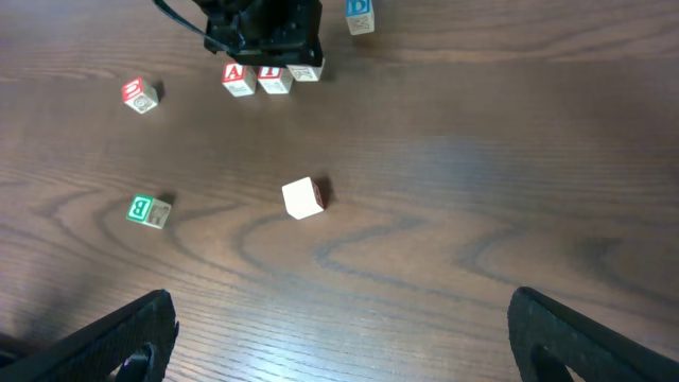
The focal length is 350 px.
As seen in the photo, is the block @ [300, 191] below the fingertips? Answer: no
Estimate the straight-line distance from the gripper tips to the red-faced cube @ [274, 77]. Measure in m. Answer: ~0.355 m
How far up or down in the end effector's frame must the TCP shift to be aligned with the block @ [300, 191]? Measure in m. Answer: down by 0.073 m
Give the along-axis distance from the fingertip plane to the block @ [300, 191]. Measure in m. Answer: ~0.238 m
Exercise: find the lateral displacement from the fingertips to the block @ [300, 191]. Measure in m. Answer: left by 0.037 m
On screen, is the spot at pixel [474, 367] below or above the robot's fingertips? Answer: below
